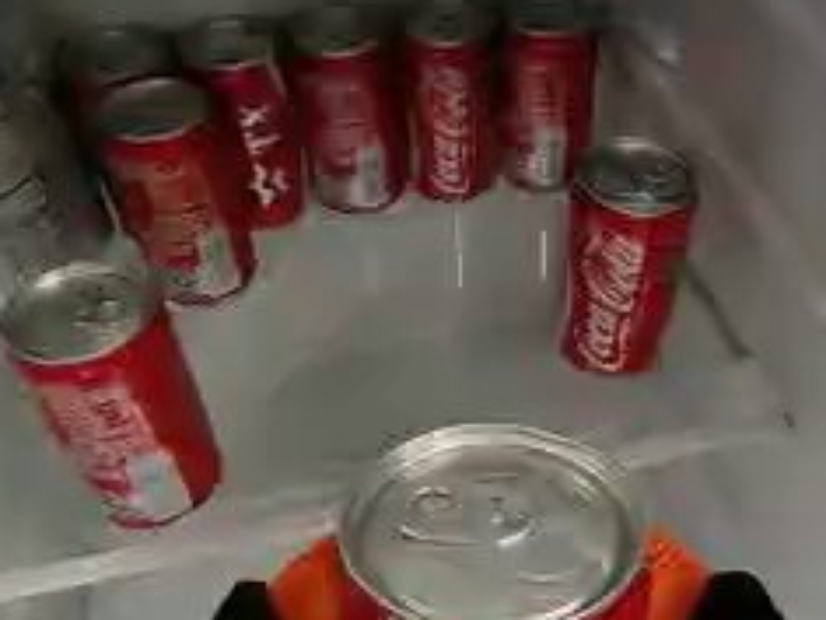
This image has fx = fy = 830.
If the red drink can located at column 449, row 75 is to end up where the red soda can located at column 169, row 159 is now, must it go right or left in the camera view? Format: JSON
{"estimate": "left"}
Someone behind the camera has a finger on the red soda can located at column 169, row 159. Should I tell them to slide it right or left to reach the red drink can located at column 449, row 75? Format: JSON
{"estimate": "right"}
